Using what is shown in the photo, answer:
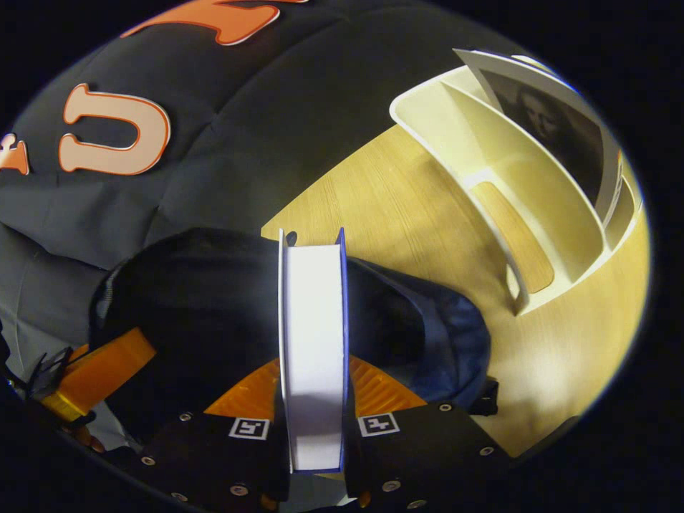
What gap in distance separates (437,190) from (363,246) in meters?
0.178

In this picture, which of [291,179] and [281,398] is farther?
[291,179]

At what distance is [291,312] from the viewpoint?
11.3cm

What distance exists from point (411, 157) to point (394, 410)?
1.511ft

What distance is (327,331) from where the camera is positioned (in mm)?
112

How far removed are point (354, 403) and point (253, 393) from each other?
1.89 inches

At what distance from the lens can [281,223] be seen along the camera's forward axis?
628 millimetres

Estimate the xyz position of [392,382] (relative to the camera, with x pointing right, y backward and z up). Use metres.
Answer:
(0.028, -0.100, -0.072)

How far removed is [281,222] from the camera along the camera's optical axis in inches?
24.78

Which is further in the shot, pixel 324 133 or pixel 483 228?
pixel 324 133

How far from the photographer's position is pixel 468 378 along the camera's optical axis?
202 millimetres

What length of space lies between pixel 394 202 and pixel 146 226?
633 millimetres

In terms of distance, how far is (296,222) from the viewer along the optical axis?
583 mm

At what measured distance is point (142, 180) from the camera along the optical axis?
14.05 inches

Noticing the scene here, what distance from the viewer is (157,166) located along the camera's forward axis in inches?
13.69

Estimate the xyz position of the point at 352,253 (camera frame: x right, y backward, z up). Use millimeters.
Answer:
(19, -437, 5)

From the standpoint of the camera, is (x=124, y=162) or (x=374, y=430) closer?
(x=374, y=430)
